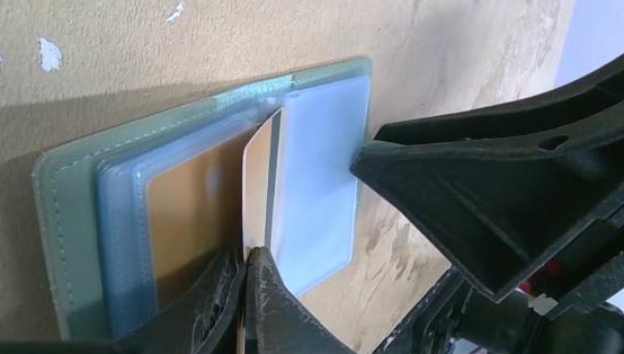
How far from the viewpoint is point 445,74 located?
303 millimetres

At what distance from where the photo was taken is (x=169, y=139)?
12.7 centimetres

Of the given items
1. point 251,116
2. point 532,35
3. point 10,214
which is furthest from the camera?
point 532,35

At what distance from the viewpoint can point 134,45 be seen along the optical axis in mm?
118

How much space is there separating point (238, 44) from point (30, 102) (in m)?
0.066

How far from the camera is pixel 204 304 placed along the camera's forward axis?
0.093m

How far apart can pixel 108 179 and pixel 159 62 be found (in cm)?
3.6

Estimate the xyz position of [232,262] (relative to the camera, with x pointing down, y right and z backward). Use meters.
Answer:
(0.022, -0.021, -0.126)

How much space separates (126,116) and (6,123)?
3.0cm

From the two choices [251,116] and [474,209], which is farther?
[474,209]

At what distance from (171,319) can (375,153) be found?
13.9 centimetres

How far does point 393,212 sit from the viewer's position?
0.984 feet

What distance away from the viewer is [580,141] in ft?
0.528

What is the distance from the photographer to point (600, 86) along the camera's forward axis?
19.4cm

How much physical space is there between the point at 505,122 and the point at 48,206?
178 millimetres

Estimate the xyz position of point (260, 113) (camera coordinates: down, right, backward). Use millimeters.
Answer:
(-21, -17, -158)

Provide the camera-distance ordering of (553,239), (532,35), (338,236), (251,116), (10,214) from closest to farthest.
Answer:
(10,214) → (251,116) → (553,239) → (338,236) → (532,35)

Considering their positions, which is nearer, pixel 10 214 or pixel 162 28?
pixel 10 214

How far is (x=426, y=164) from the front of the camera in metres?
0.198

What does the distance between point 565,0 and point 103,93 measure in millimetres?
551

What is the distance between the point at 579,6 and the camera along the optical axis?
0.601m

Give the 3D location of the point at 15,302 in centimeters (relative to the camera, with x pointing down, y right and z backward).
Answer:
(3.0, -7.1, -11.0)

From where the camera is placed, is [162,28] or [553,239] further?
[553,239]
